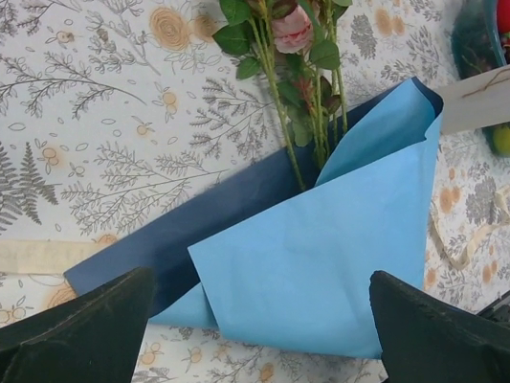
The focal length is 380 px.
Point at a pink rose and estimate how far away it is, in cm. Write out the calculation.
Position in the image: (293, 31)
Edge pixels: (275, 41), (310, 22)
Size in the image = sqrt((310 - 275)^2 + (41 - 22)^2) = 40 px
Physical size: about 4.1 cm
Distance from the camera = focal length * physical size / size in the image = 380 * 4.1 / 40 = 38.9 cm
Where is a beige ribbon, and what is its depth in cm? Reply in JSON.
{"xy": [458, 262], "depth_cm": 68.8}
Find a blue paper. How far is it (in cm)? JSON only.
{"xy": [284, 275], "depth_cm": 34.3}
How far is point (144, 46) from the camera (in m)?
0.333
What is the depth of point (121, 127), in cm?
32.0
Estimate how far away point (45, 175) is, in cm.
28.5
